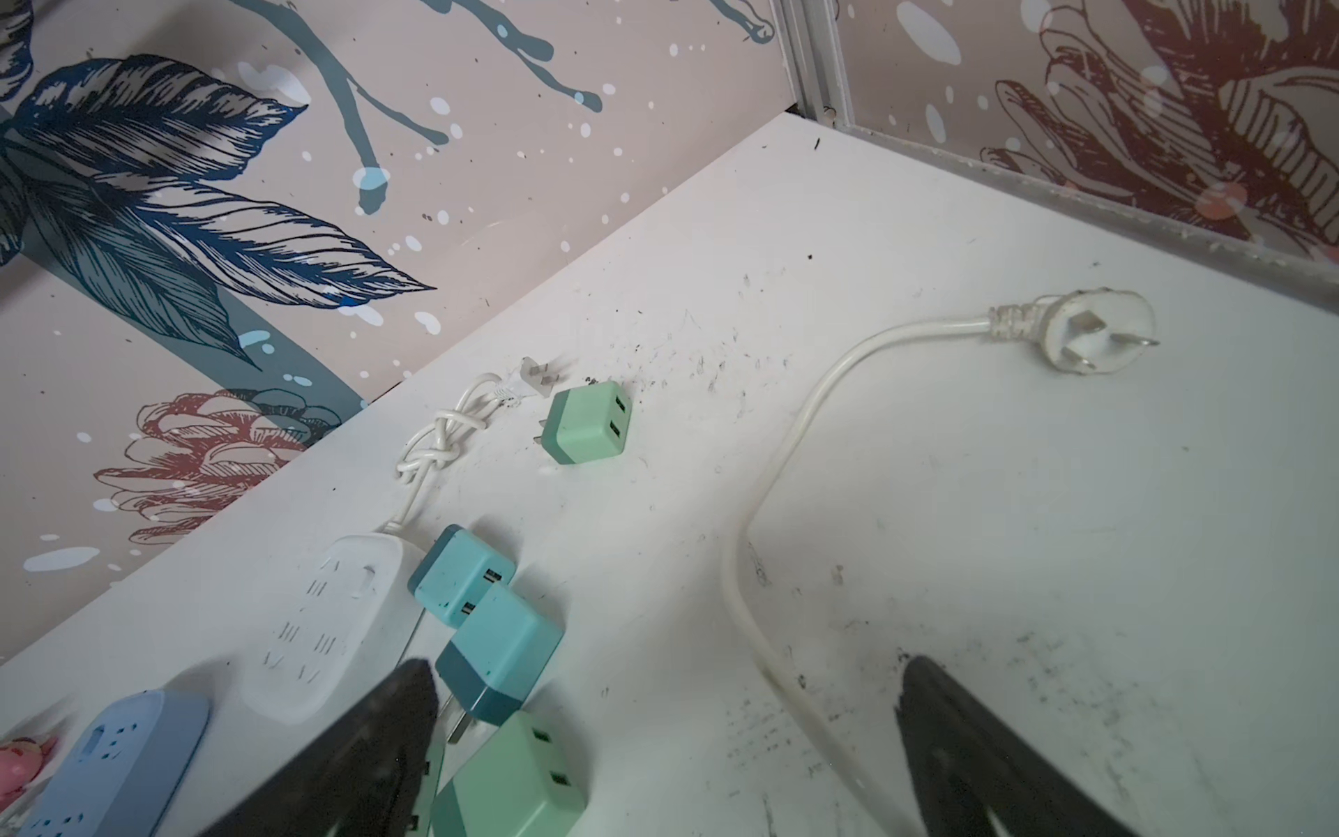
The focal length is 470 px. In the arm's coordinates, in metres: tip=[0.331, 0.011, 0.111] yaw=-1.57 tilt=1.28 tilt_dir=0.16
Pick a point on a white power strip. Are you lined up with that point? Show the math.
White power strip: pixel (351, 617)
Where the gripper would land if it went straight down: (799, 767)
Offset right in the image: about -0.226 m
Offset up in the image: about 0.077 m
Image right, in the arm's axes = (cos(yaw), sin(yaw)) = (cos(-1.57), sin(-1.57)) = (0.001, -1.000)
Image up, in the arm's axes = (-sin(yaw), cos(yaw)) = (1.000, 0.001)
Move = offset right * image right + offset up * image up = -0.226 * (0.001, -1.000) + 0.077 * (1.000, 0.001) = (0.077, 0.226) m
Goal = tip + move = (0.331, 0.011) + (0.077, 0.226) = (0.408, 0.237) m
Length of the move = sqrt(0.077^2 + 0.226^2) = 0.239 m
Lined up (within 0.02 m)? 0.239 >= 0.02, so no
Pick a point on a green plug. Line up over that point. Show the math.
Green plug: pixel (593, 411)
Where the gripper would land if it went straight down: (799, 767)
Offset right in the image: about -0.081 m
Offset up in the image: about 0.166 m
Image right, in the arm's axes = (cos(yaw), sin(yaw)) = (cos(-1.57), sin(-1.57)) = (0.001, -1.000)
Image up, in the arm's axes = (-sin(yaw), cos(yaw)) = (1.000, 0.001)
Move = offset right * image right + offset up * image up = -0.081 * (0.001, -1.000) + 0.166 * (1.000, 0.001) = (0.166, 0.081) m
Goal = tip + move = (0.331, 0.011) + (0.166, 0.081) = (0.497, 0.092) m
Length of the move = sqrt(0.166^2 + 0.081^2) = 0.185 m
Lined up to begin with (within 0.02 m)? 0.185 >= 0.02, so no
